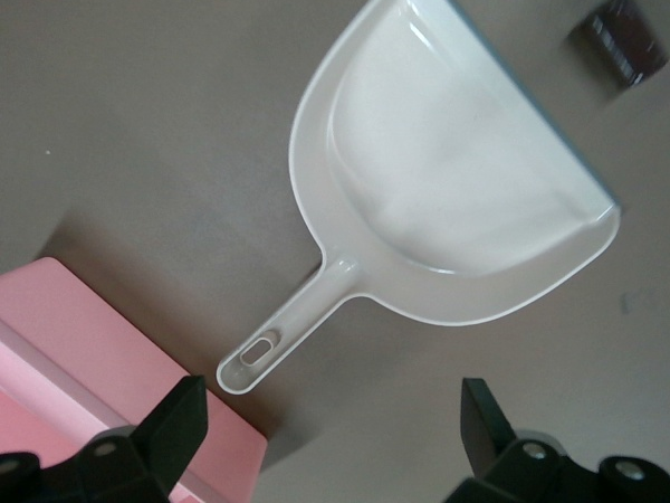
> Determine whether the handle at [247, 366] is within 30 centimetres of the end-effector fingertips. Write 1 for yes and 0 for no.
1
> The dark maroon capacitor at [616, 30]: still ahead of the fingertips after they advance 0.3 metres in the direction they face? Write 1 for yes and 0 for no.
0
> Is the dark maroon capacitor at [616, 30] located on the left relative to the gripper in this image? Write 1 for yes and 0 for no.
0
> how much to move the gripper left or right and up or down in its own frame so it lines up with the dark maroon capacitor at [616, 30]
right 17.1 centimetres, up 18.3 centimetres
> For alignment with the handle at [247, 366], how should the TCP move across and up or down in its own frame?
left 7.6 centimetres, down 4.8 centimetres
